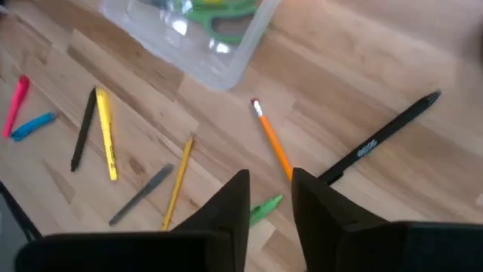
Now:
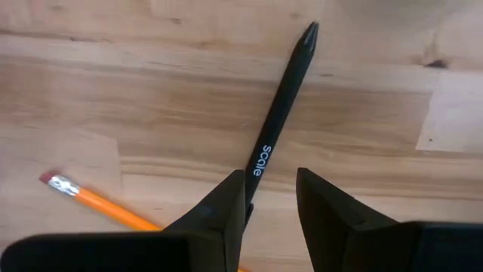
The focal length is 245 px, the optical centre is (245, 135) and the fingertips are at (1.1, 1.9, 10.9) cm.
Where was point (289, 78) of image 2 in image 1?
[407, 113]
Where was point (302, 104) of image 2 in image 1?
[406, 132]
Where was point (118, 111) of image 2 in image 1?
[306, 87]
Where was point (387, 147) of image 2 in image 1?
[448, 187]
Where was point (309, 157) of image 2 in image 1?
[395, 165]
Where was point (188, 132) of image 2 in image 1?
[332, 114]
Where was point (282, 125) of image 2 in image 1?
[386, 137]
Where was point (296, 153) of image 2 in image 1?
[388, 158]
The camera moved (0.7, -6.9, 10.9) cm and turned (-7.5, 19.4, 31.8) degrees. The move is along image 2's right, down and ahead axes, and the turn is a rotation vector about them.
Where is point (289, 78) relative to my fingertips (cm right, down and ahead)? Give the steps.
Match in image 1: (407, 113)
Lens distortion: small
Corrected for the turn = (407, 113) rotated by (7.5, -19.4, -31.8) degrees = (275, 32)
Disparity in y = 32 − 78 = -46 px
Pixels from centre = 32 − 135 = -103 px
Depth = (focal length × move down − pixels from centre × move ahead) / disparity = (245 × (-6.9) − (-103) × 10.9) / (-46) = (-1690.5 − (-1122.7)) / (-46) = -567.8 / (-46) = 12.3 cm
Right of the camera = (x − centre x) × depth / focal length = (289 − 245) × 12.3 / 245 = 2.2 cm
Down from the camera = (y − centre y) × depth / focal length = (78 − 135) × 12.3 / 245 = -2.9 cm
From the fingertips = (right, down, depth) − fingertips = (2.2, -2.9, 12.3) − (1.1, 1.9, 10.9) = (1.1, -4.8, 1.4) cm
If I closed now, would that point be between the fingertips? no
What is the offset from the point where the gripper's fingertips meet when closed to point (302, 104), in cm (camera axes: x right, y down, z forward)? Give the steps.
Match in image 1: (406, 132)
Lens distortion: small
Corrected for the turn = (406, 132) rotated by (7.5, -19.4, -31.8) degrees = (282, 49)
Disparity in y = 49 − 104 = -55 px
Pixels from centre = 49 − 135 = -86 px
Depth = (focal length × move down − pixels from centre × move ahead) / disparity = (245 × (-6.9) − (-86) × 10.9) / (-55) = (-1690.5 − (-937.4)) / (-55) = -753.1 / (-55) = 13.7 cm
Right of the camera = (x − centre x) × depth / focal length = (302 − 245) × 13.7 / 245 = 3.2 cm
Down from the camera = (y − centre y) × depth / focal length = (104 − 135) × 13.7 / 245 = -1.7 cm
From the fingertips = (right, down, depth) − fingertips = (3.2, -1.7, 13.7) − (1.1, 1.9, 10.9) = (2.1, -3.6, 2.8) cm
If I closed now, would that point be between the fingertips? no
